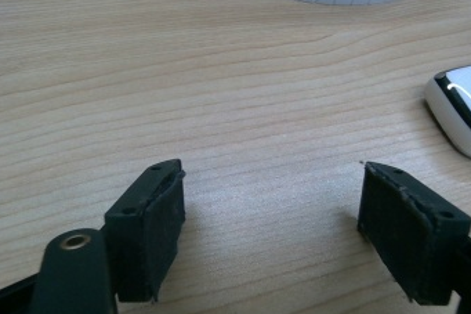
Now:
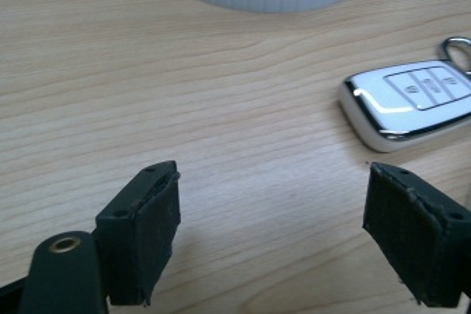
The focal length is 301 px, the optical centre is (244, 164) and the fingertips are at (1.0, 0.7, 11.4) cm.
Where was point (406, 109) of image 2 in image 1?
out of view
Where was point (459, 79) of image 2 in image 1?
out of view
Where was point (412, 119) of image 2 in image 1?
out of view
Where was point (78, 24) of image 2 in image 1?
[140, 14]
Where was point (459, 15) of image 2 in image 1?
out of view
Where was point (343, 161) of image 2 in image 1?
[432, 167]
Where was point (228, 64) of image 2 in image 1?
[297, 57]
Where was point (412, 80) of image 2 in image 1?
out of view
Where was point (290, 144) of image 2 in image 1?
[370, 146]
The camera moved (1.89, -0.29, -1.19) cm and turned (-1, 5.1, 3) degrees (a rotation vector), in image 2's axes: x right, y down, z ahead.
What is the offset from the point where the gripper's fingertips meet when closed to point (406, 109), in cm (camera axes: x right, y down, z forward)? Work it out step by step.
Same point in image 1: out of view, so can't triangulate
Estimated depth ≈ 13.3 cm
Right of the camera = (x − centre x) × depth ÷ focal length = (406 − 244) × 13.3 ÷ 301 = 7.2 cm
Down from the camera = (y − centre y) × depth ÷ focal length = (109 − 164) × 13.3 ÷ 301 = -2.4 cm
Offset = (right, down, depth) − fingertips = (7.2, -2.4, 13.3) − (1.0, 0.7, 11.4) = (6.2, -3.1, 1.9) cm
Between the fingers? no
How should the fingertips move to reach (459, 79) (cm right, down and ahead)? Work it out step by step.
Same point in image 1: out of view, so can't triangulate
Estimated depth ≈ 14.5 cm
Right of the camera ≈ 10.5 cm
Down from the camera ≈ -4.2 cm
Offset = (right, down, depth) − fingertips = (10.5, -4.2, 14.5) − (1.0, 0.7, 11.4) = (9.5, -4.9, 3.1) cm
Between the fingers? no
